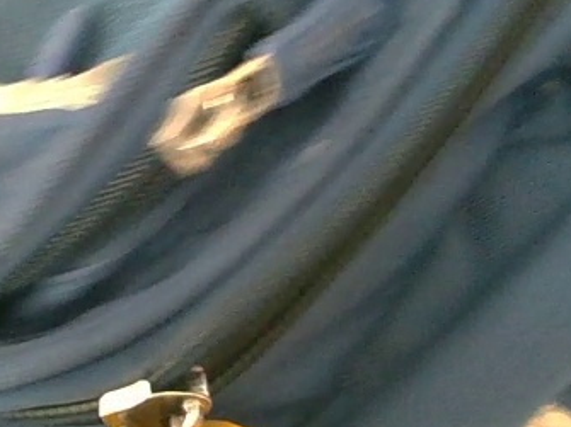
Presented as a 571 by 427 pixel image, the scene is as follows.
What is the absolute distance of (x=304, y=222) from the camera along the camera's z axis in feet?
0.304

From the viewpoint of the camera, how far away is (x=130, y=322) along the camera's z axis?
8.5cm

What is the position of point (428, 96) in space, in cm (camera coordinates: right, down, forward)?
(2.0, -1.7, 9.9)

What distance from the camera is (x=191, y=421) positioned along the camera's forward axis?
0.081m

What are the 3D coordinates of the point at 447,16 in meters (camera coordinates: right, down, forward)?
(0.023, -0.028, 0.100)

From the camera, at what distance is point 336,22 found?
9.7 cm

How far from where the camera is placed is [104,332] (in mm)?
85

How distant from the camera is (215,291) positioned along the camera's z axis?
0.291 feet

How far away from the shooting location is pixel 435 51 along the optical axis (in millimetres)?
99

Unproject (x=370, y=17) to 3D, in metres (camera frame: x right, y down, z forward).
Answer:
(0.012, -0.028, 0.099)

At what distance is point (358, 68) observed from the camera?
0.325 ft

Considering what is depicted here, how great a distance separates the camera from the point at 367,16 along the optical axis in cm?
9.9
